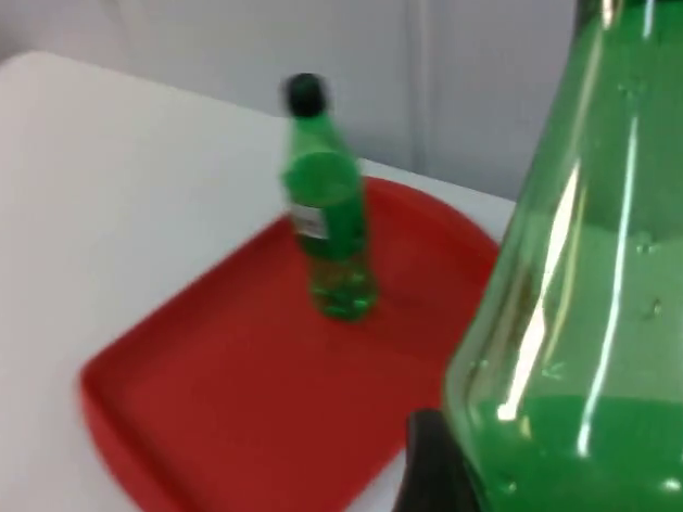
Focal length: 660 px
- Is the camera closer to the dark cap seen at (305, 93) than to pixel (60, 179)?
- yes
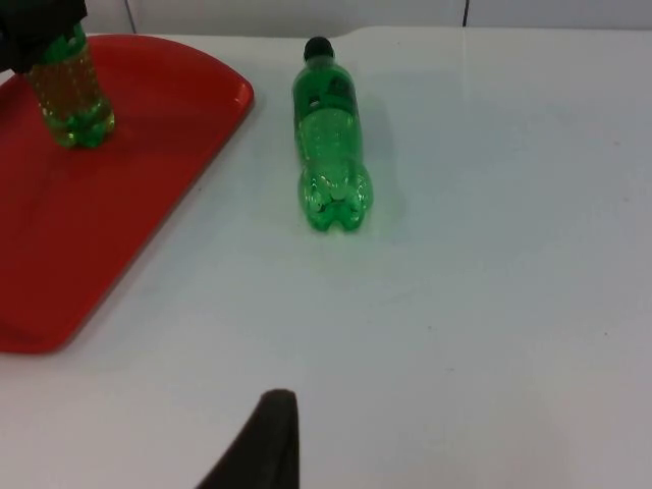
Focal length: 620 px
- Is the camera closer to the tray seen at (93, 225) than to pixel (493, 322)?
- no
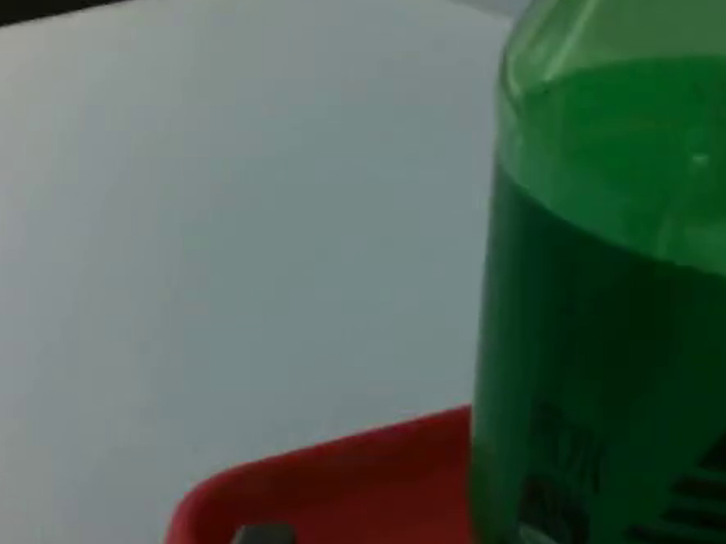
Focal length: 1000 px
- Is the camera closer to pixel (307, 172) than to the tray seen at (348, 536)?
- no
